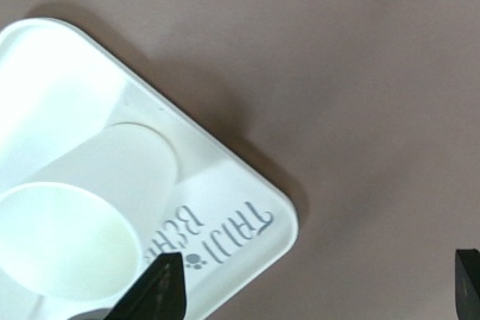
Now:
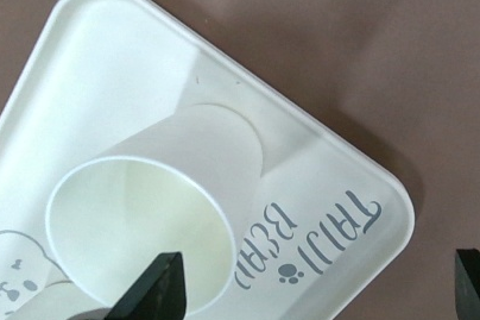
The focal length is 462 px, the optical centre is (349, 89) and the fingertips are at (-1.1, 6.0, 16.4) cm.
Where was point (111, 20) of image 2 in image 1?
[51, 49]
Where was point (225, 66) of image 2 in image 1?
[150, 95]
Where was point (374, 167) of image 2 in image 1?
[268, 186]
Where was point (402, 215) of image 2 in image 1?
[288, 225]
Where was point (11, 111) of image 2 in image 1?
out of view
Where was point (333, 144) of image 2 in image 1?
[236, 166]
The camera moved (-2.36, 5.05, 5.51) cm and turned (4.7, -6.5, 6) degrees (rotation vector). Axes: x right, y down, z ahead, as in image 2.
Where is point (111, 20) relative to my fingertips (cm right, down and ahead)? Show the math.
Match in image 1: (51, 49)
Lens distortion: small
With the camera's turn undone = (51, 49) rotated by (-4.7, 6.5, -6) degrees = (120, 115)
Parallax in y = 115 − 20 = 95 px
Pixels from centre = 115 − 89 = 26 px
Depth = (focal length × move down − pixels from centre × move ahead) / parallax = (462 × 5.05 − 26 × 5.51) / 95 = (2333.1 − 143.26) / 95 = 2189.84 / 95 = 23.1 cm
Right of the camera ≈ -12.1 cm
Down from the camera ≈ -3.5 cm
Offset = (right, down, depth) − fingertips = (-12.1, -3.5, 23.1) − (-1.1, 6.0, 16.4) = (-11.0, -9.5, 6.7) cm
Between the fingers? no
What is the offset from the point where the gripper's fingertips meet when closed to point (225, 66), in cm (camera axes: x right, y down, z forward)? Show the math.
Match in image 1: (150, 95)
Lens distortion: small
With the camera's turn undone = (150, 95) rotated by (-4.7, 6.5, -6) degrees = (212, 149)
Parallax in y = 149 − 66 = 83 px
Pixels from centre = 149 − 89 = 60 px
Depth = (focal length × move down − pixels from centre × move ahead) / parallax = (462 × 5.05 − 60 × 5.51) / 83 = (2333.1 − 330.6) / 83 = 2002.5 / 83 = 24.1 cm
Right of the camera = (x − centre x) × depth / focal length = (225 − 349) × 24.1 / 462 = -6.5 cm
Down from the camera = (y − centre y) × depth / focal length = (66 − 89) × 24.1 / 462 = -1.2 cm
Offset = (right, down, depth) − fingertips = (-6.5, -1.2, 24.1) − (-1.1, 6.0, 16.4) = (-5.4, -7.2, 7.7) cm
Between the fingers? no
